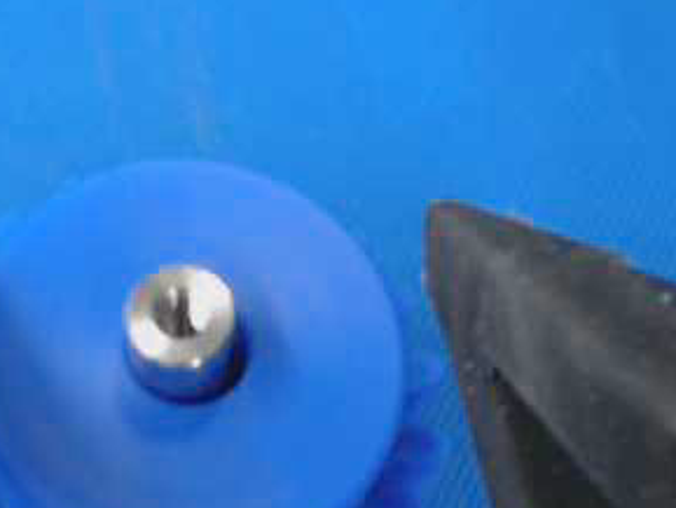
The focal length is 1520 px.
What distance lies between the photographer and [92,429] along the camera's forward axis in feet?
0.51

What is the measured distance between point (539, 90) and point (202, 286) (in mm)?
107

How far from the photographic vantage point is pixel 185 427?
0.510 feet

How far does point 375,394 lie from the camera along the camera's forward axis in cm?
16.1

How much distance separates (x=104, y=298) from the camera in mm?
161

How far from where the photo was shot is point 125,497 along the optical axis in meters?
0.15

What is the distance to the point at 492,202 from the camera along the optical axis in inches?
9.12

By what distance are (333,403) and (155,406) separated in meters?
0.02

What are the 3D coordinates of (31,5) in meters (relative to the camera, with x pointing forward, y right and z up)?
(0.239, -0.049, 0.040)

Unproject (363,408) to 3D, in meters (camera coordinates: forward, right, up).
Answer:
(0.160, 0.003, -0.016)

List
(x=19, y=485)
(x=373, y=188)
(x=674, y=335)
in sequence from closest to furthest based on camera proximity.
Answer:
(x=674, y=335) < (x=19, y=485) < (x=373, y=188)

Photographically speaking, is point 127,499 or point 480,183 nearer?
point 127,499

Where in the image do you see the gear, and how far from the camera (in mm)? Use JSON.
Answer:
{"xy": [176, 408], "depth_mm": 156}

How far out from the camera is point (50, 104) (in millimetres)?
230

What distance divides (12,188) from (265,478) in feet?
0.28

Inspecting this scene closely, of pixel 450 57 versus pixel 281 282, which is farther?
pixel 450 57

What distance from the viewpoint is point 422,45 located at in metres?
0.24
